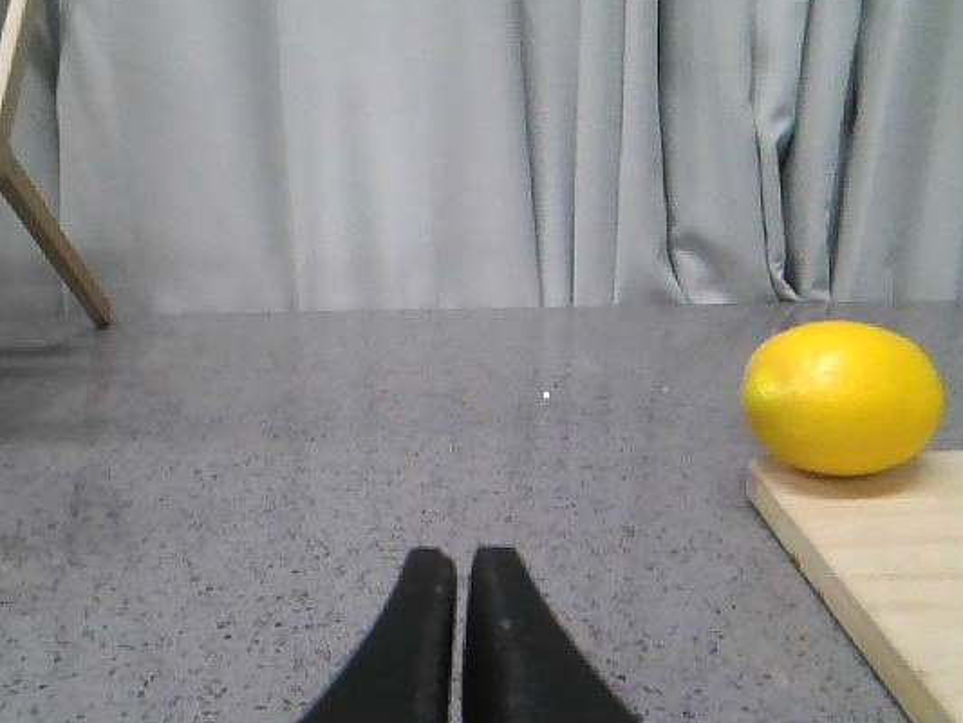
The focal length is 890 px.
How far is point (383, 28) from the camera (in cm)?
66.6
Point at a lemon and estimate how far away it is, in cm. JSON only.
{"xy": [846, 398], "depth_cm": 34.2}
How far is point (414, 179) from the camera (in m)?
0.69
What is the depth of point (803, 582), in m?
0.34
